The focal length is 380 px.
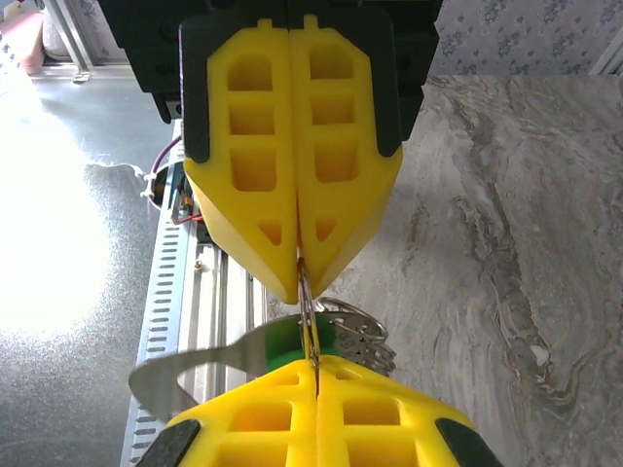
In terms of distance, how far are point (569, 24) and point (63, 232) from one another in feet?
3.03

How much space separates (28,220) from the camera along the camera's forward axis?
47.0cm

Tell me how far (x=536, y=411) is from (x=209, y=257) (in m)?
0.38

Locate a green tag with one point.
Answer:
(279, 342)

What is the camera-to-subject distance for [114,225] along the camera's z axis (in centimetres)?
47.3

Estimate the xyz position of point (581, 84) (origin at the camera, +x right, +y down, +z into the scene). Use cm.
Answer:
(51.4, -28.7, 71.9)

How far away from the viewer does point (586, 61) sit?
2.572ft

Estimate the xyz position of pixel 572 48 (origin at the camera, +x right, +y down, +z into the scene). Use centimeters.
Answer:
(52.2, -37.3, 75.6)

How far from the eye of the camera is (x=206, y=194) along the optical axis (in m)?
0.08

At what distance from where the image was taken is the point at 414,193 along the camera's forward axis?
53.1 centimetres

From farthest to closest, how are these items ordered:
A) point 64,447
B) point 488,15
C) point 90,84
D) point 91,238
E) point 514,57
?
point 514,57, point 488,15, point 90,84, point 91,238, point 64,447

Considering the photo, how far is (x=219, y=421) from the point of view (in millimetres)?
64

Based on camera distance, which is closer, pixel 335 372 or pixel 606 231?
pixel 335 372

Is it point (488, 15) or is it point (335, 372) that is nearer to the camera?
point (335, 372)

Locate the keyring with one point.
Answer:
(308,309)

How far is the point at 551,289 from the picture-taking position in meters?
0.45

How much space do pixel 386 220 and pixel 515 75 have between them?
0.47 metres

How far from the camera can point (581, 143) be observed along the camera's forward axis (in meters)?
0.62

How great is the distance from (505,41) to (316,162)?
820mm
